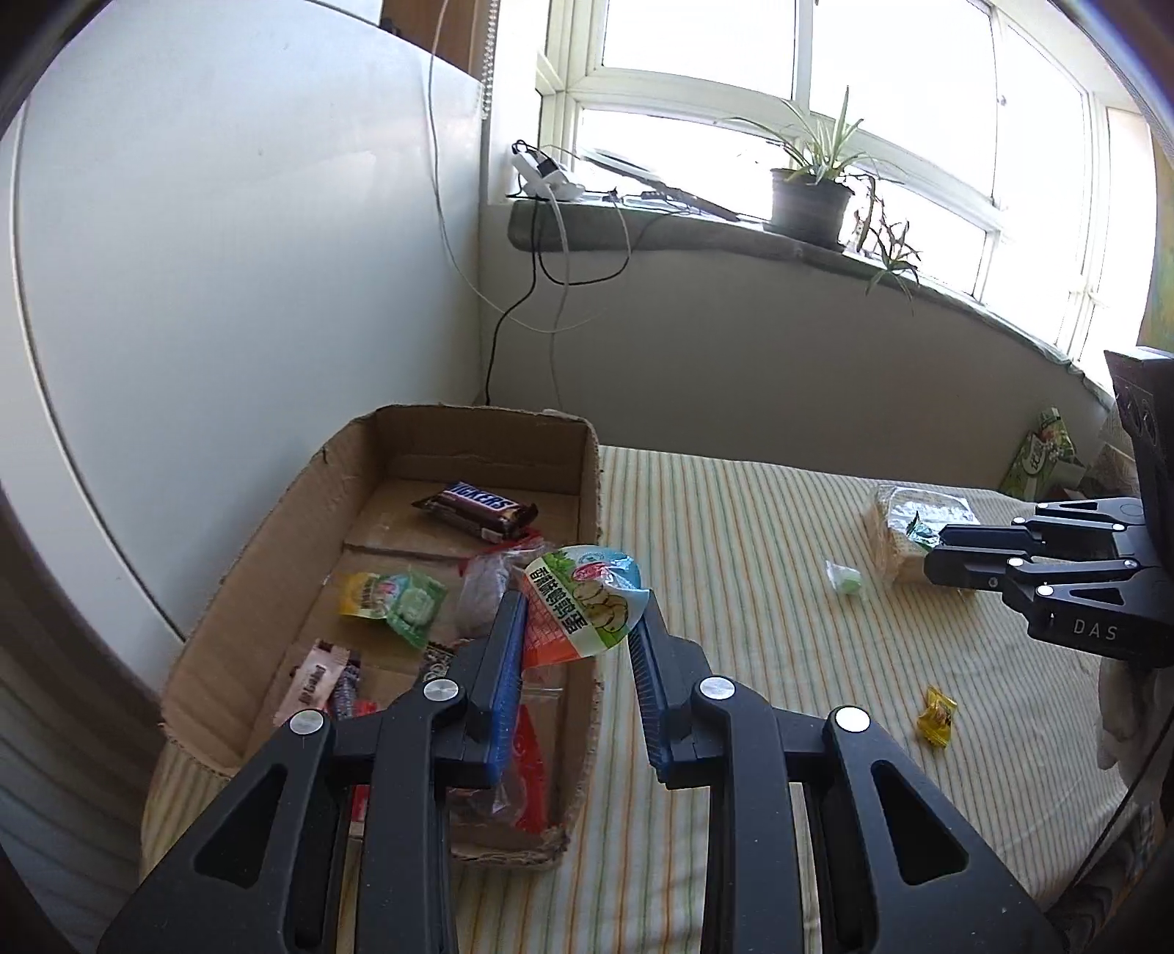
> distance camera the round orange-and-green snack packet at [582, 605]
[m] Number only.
0.108
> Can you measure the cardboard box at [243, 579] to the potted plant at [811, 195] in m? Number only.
0.788
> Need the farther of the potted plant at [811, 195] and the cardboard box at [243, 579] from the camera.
potted plant
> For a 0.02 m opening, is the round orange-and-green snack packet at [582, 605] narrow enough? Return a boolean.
false
